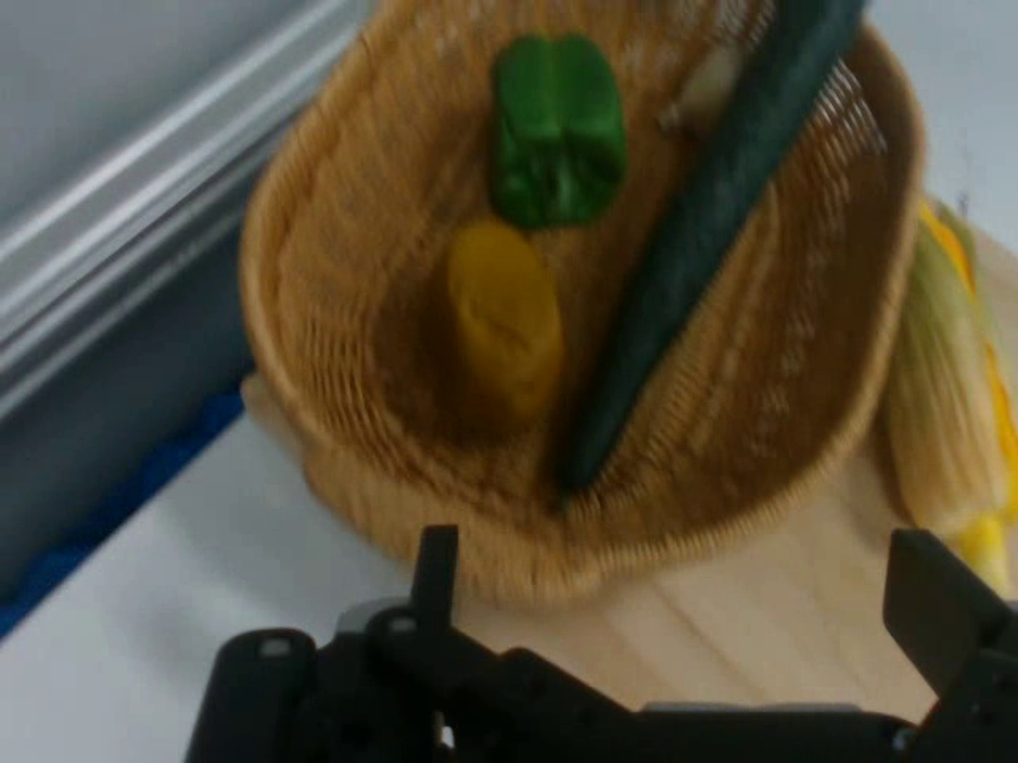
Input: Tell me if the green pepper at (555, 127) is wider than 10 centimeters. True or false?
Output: False.
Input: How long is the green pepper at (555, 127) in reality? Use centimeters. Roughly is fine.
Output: Around 9 centimeters.
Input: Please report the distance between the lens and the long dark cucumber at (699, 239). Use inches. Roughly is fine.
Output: Around 16 inches.
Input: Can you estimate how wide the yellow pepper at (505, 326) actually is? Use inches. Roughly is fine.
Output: Around 2 inches.
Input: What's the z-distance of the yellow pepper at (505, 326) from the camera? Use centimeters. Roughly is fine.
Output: Around 39 centimeters.
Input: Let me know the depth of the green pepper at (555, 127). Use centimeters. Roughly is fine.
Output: Around 44 centimeters.
